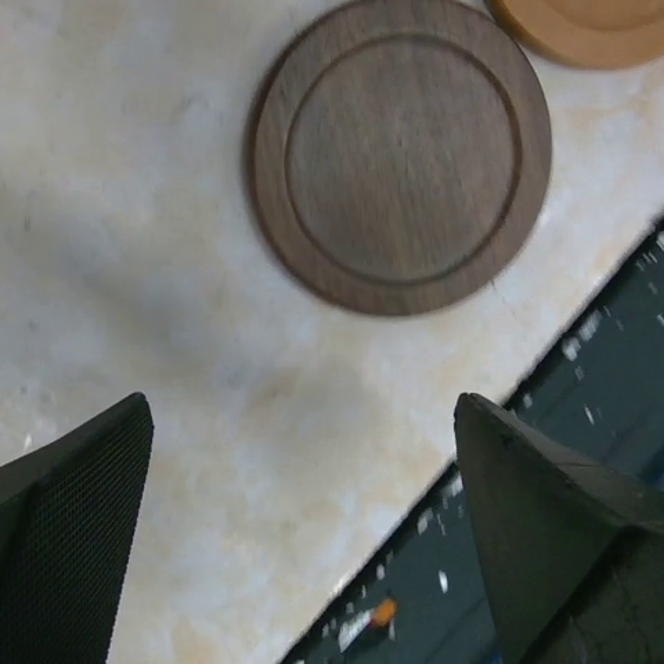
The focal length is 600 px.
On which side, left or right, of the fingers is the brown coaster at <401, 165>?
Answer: Right.
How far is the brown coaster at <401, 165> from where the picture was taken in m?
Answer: 0.171 m.
